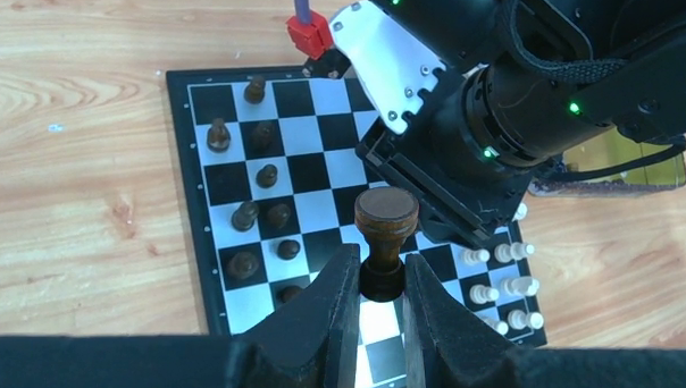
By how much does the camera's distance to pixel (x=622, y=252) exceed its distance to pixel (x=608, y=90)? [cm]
34.9 centimeters
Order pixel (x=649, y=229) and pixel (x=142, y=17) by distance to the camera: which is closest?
pixel (x=142, y=17)
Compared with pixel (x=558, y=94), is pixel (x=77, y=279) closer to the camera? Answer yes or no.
no
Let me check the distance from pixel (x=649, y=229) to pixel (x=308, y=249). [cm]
39.6 centimeters
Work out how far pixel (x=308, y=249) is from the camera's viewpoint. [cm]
38.5 centimeters
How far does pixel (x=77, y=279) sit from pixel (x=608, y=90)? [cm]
34.4 centimeters
